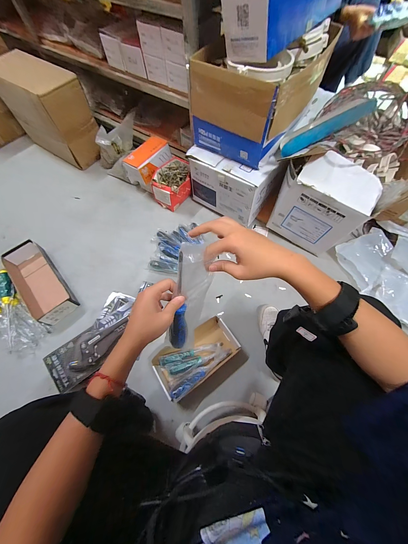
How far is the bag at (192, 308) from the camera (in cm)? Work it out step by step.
Endpoints: (199, 243), (184, 350)
Real span ≈ 17.5 cm
Apparent span = √((199 - 184)² + (350 - 243)²) = 108 px
Focal length ≈ 210 px
Distance = focal length · real span / apparent span = 210 · 17.5 / 108 = 34.0 cm
